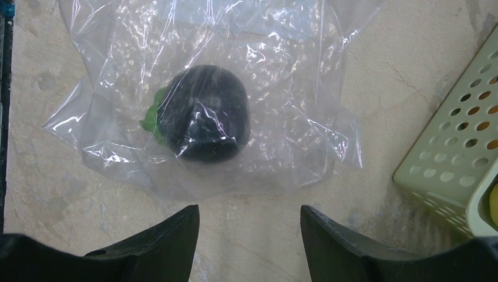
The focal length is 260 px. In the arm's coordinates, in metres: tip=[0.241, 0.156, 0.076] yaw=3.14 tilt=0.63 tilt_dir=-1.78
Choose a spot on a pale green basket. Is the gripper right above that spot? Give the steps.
Pale green basket: at (447, 173)
Spot straight below the gripper: (237, 178)
Error right in the picture ≈ 0.147 m
Error up in the picture ≈ 0.010 m
Picture right, in the arm's axes = (cos(yaw), sin(yaw)) = (cos(3.14), sin(3.14)) = (-1.000, 0.002)
Picture up, in the arm's axes = (-sin(yaw), cos(yaw)) = (-0.002, -1.000)
Move = error right * picture right + error up * picture up = 0.147 * (-1.000, 0.002) + 0.010 * (-0.002, -1.000) = (-0.147, -0.010) m
Goal = tip + move = (0.241, 0.156) + (-0.147, -0.010) = (0.094, 0.146) m
Distance to move = sqrt((-0.147)^2 + (-0.010)^2) = 0.147 m
Lined up (within 0.02 m)? 0.147 >= 0.02, so no
